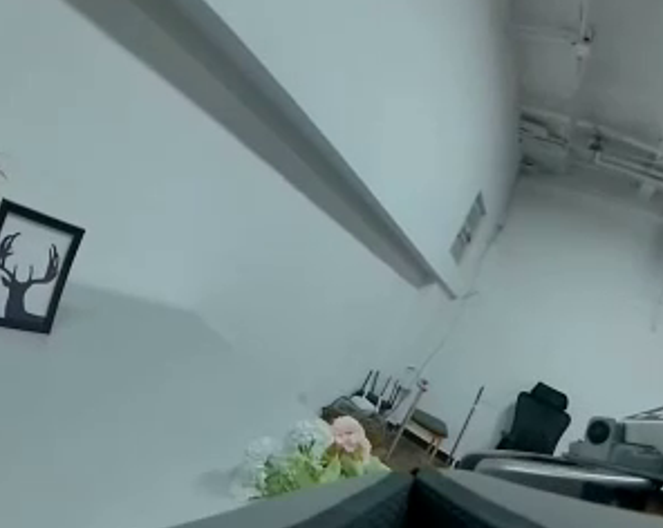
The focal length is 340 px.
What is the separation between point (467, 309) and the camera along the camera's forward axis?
2.90 meters

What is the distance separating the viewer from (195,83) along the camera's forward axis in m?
0.89

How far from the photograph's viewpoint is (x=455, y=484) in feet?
0.27

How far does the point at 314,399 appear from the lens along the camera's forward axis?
1.98m

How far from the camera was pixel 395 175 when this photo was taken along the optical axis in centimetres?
149.1

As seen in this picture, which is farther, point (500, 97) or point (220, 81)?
point (500, 97)

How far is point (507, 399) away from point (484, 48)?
260.5 cm

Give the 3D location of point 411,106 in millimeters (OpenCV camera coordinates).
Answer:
(315, -686, 1377)

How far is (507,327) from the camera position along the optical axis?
265.4 centimetres

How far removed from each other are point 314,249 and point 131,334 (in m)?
0.90

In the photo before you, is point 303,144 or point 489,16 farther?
point 489,16

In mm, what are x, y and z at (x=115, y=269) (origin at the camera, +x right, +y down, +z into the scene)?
(-599, 2, 901)

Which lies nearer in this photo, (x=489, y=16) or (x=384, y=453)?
(x=489, y=16)

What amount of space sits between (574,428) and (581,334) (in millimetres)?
820

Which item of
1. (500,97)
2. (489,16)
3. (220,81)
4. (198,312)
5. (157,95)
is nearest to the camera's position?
(157,95)

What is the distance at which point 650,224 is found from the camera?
2277 mm

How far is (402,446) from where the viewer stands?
232.7cm

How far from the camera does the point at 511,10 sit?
1654 millimetres

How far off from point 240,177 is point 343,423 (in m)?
0.85

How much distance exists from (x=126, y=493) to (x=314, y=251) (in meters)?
1.26

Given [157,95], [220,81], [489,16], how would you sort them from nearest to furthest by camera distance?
[157,95] < [220,81] < [489,16]

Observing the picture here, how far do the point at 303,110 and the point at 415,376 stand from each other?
2.45 m

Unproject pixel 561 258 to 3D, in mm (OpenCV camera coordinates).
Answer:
(2066, -105, 2621)
